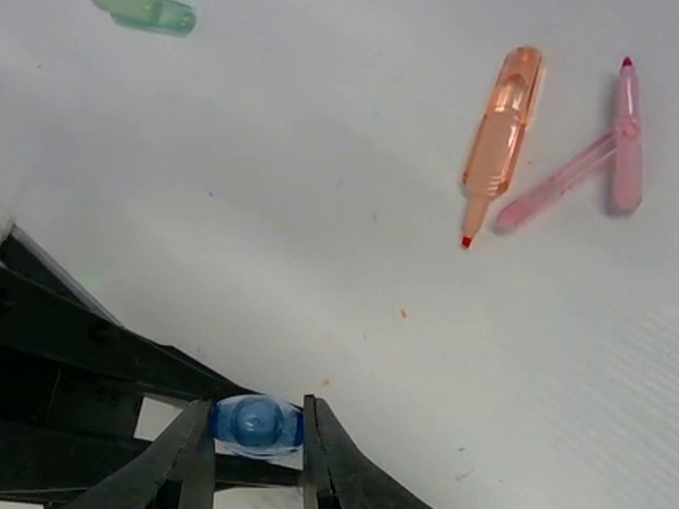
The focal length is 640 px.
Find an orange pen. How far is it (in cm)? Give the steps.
Pixel: (488, 174)
Endpoints: (463, 247), (530, 47)
Size in pixels = sqrt((530 - 463)**2 + (247 - 47)**2) = 211 px
True size ~ 11.9 cm
Depth = focal length * true size / size in pixels = 640 * 11.9 / 211 = 36.1 cm
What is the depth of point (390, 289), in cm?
40.8
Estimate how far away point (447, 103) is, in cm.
39.0
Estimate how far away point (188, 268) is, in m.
0.48
